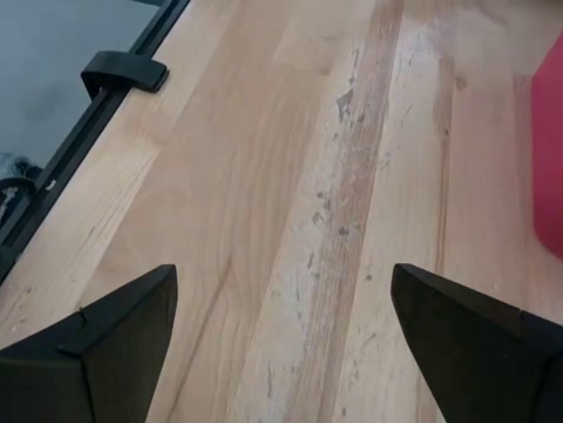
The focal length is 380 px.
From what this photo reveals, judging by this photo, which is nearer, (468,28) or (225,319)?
(225,319)

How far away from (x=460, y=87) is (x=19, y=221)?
0.33 metres

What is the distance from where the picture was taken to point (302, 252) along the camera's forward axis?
0.729 ft

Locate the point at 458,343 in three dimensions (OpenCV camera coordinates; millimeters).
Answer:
(36, 27, 81)

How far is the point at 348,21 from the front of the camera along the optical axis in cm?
33.9

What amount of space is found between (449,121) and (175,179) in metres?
0.20

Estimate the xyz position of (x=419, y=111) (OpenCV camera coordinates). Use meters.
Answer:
(0.102, -0.075, 0.291)

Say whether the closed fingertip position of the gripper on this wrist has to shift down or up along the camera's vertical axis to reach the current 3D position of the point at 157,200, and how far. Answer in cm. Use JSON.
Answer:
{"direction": "up", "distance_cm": 2.6}

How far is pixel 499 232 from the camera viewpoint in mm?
244

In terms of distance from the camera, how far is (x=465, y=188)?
25.8cm

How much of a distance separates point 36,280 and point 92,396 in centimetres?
17.3

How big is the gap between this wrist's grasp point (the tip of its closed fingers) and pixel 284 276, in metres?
0.10

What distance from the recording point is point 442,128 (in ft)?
0.93

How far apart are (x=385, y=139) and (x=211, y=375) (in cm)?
19.2

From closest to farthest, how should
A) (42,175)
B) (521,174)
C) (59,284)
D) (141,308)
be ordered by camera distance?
1. (141,308)
2. (59,284)
3. (42,175)
4. (521,174)

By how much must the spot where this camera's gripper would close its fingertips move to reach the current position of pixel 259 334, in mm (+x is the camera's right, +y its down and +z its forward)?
(-12, 45, 86)

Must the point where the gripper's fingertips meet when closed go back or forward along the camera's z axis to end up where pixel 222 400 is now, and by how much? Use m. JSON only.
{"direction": "forward", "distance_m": 0.068}

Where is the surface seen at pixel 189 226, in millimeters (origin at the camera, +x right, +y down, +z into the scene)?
(-55, 9, 223)

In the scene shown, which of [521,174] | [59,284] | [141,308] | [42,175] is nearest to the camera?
[141,308]

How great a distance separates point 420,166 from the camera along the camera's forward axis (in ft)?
0.87

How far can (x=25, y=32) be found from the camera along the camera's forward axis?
146.4 cm

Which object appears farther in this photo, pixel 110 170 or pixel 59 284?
pixel 110 170

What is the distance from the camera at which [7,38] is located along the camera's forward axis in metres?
1.44

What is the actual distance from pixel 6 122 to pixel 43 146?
190 mm

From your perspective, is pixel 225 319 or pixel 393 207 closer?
pixel 225 319

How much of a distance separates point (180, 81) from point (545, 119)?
0.26 m

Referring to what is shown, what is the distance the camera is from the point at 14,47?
4.646 ft
